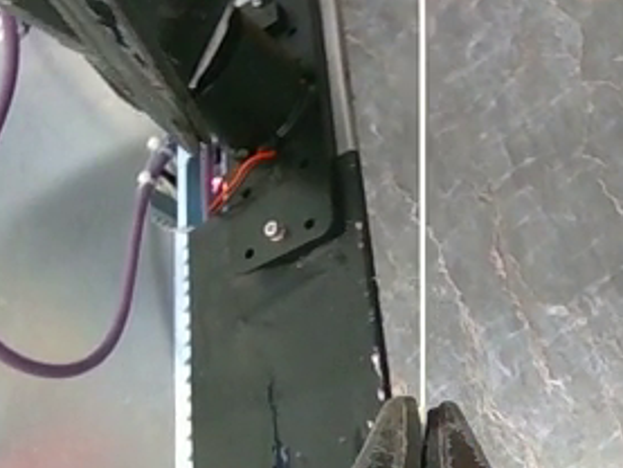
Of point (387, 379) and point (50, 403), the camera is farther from point (50, 403).
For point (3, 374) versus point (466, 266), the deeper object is point (3, 374).
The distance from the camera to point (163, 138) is 0.587 m.
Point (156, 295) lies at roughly 0.526 m from the camera.
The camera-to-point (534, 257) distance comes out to 0.378 m.
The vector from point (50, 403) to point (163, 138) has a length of 0.178 m.
